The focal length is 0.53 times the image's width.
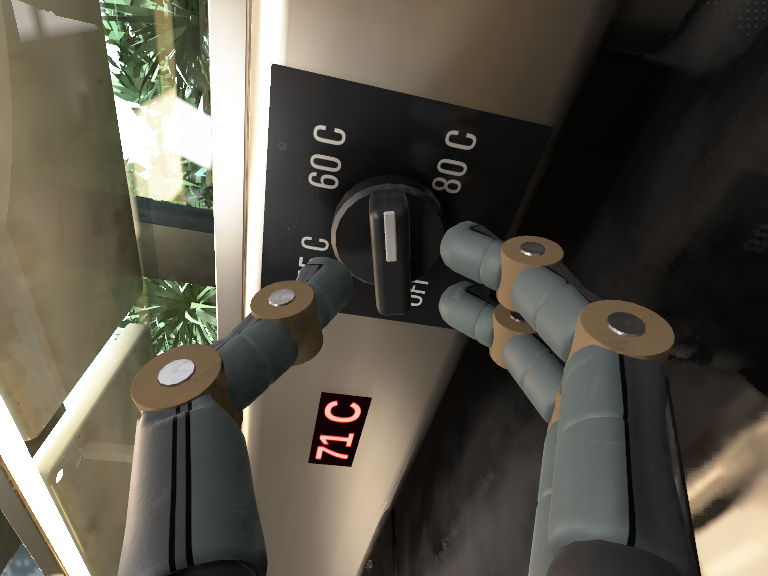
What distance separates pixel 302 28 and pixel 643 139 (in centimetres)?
11.0

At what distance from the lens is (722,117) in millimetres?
107

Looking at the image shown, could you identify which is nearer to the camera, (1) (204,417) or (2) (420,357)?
(1) (204,417)

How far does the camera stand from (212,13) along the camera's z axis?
121mm

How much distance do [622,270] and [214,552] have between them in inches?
5.26

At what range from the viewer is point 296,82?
4.54 inches

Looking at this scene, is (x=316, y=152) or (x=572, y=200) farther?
(x=572, y=200)

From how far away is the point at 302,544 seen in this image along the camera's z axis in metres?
0.287

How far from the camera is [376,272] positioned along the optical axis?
12.2 cm

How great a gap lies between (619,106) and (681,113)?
32mm

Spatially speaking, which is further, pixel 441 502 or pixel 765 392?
pixel 441 502

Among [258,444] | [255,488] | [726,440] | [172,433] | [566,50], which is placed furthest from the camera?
[255,488]

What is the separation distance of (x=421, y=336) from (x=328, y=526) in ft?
0.578

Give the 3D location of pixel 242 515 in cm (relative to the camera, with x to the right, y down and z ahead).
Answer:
(-2.1, 3.3, 6.1)

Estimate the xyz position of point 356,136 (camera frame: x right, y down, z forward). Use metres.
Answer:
(-0.008, -0.046, 0.124)

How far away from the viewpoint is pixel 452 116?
12.2 centimetres

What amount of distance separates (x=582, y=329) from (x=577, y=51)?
8.6 centimetres

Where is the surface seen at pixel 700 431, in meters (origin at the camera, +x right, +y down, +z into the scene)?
(0.076, 0.034, 0.100)

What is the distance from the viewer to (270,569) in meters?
0.310

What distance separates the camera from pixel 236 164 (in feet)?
0.483

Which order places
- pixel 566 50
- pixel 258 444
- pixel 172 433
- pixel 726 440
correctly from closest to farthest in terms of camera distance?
pixel 172 433, pixel 726 440, pixel 566 50, pixel 258 444

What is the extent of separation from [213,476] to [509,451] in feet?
0.512

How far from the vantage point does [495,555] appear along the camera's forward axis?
185 millimetres
